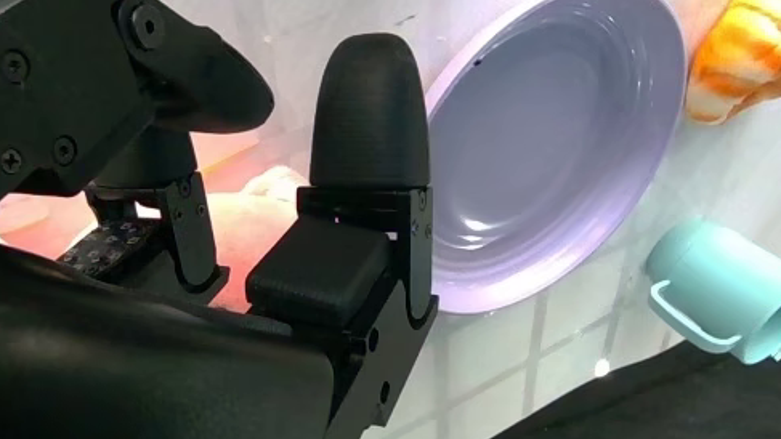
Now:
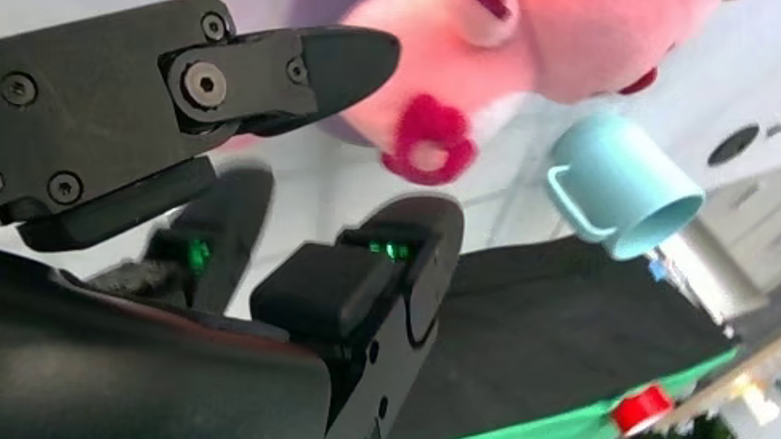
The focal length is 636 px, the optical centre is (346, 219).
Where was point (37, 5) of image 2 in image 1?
hidden
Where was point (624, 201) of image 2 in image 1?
[739, 306]
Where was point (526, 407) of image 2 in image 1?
out of view
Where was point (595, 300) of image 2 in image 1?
[719, 400]
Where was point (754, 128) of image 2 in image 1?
out of view
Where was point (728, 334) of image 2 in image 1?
out of view
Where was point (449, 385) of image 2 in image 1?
out of view
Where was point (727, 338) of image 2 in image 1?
out of view
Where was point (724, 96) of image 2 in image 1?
out of view
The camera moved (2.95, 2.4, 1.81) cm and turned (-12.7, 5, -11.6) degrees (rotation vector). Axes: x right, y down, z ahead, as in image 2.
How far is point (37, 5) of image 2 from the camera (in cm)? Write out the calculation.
In image 1: hidden, so can't triangulate
Depth ≈ 25.7 cm
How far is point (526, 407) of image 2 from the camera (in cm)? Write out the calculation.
In image 1: out of view, so can't triangulate
Depth ≈ 90.6 cm
